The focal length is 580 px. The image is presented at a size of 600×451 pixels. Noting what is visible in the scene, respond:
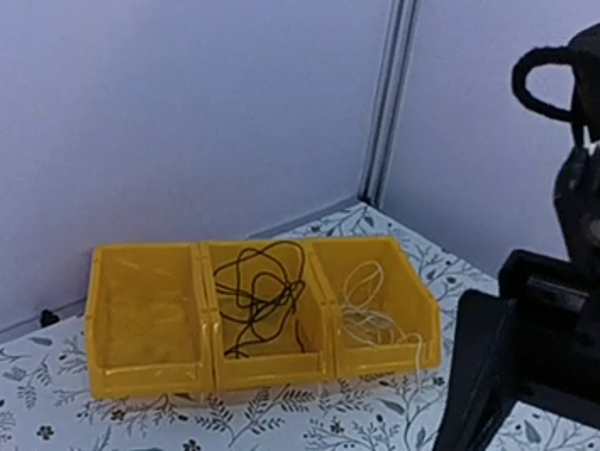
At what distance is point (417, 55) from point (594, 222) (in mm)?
758

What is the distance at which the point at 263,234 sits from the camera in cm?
84.9

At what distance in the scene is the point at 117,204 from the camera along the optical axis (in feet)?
2.163

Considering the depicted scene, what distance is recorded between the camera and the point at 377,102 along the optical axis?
2.972ft

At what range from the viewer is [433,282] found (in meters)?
0.775

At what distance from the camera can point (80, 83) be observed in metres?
0.557

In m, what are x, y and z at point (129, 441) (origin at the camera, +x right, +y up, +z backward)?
(-0.161, -0.201, -0.500)

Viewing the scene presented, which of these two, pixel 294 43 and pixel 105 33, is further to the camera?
pixel 294 43

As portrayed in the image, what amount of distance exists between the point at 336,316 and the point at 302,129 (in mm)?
338

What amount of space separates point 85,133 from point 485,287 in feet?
1.820

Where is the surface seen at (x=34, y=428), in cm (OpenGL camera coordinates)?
(-25.7, -19.3, -49.4)

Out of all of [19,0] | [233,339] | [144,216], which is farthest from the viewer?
[144,216]

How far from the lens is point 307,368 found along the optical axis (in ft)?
1.844

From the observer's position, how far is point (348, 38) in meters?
0.795

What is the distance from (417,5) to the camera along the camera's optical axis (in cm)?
82.2

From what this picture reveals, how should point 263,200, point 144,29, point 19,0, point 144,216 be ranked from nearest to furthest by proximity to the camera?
point 19,0 < point 144,29 < point 144,216 < point 263,200

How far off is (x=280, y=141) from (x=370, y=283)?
0.798ft

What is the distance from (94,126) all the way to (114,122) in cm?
2.5

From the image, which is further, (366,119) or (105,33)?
(366,119)

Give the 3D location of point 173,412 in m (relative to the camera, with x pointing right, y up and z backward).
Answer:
(-0.125, -0.182, -0.538)

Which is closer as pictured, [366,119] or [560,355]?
[560,355]

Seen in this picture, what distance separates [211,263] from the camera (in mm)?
655

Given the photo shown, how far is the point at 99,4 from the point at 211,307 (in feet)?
1.059
